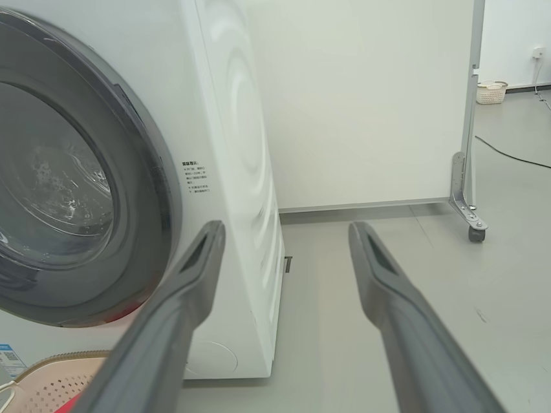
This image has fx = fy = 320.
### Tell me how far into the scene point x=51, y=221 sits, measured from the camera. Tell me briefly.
Measured from the camera, point x=51, y=221 is 50.0cm away.

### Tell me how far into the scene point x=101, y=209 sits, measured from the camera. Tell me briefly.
Measured from the camera, point x=101, y=209 is 47.2cm away.

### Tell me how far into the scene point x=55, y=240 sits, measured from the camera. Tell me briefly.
Measured from the camera, point x=55, y=240 is 50.6cm away.

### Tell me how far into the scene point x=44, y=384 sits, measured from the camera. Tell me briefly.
Measured from the camera, point x=44, y=384 is 52.4cm away.

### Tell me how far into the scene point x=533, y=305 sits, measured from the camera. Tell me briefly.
Measured from the camera, point x=533, y=305 is 65.9cm away.

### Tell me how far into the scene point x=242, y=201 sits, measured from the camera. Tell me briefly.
Measured from the camera, point x=242, y=201 is 50.7cm away.

